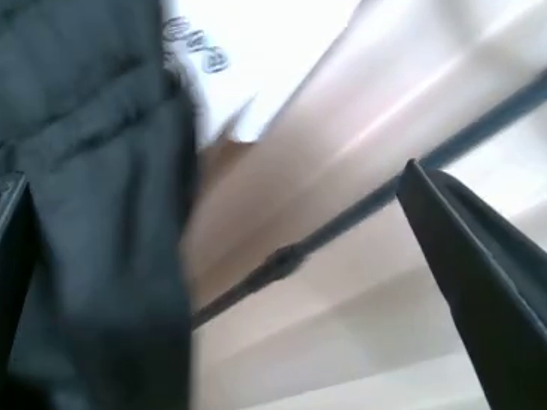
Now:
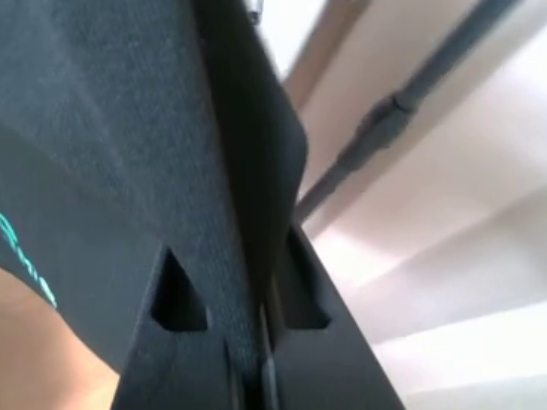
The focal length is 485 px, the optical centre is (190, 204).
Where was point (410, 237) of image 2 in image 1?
[274, 321]
